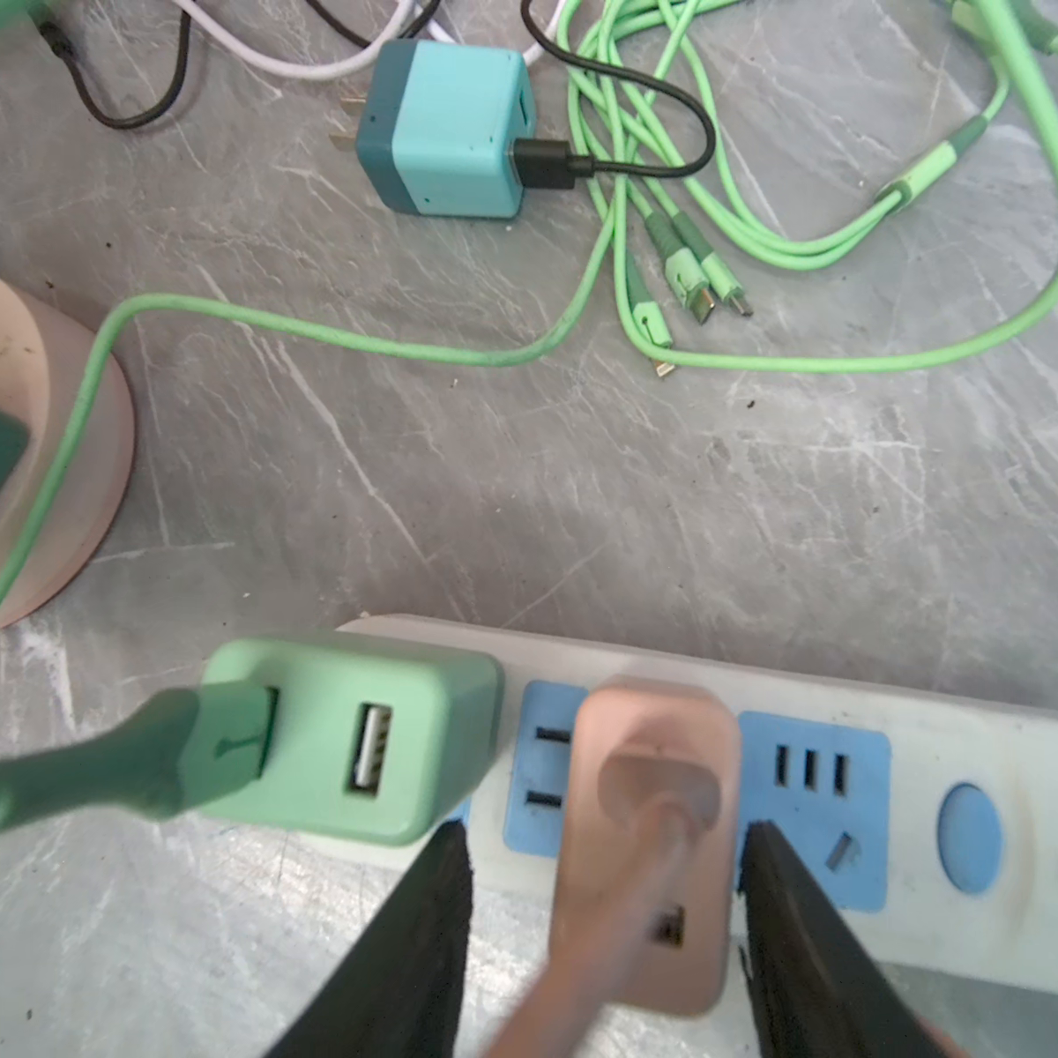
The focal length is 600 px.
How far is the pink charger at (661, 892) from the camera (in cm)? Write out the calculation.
Real size ≈ 2.5 cm
Edges: (557, 863), (729, 911)
Size in the image = sqrt((729 - 557)^2 + (911 - 863)^2) = 179 px
Depth = focal length * real size / size in the image = 600 * 2.5 / 179 = 8.4 cm
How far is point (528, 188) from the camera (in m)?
0.186
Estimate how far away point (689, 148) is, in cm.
19.4
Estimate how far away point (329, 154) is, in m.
0.204
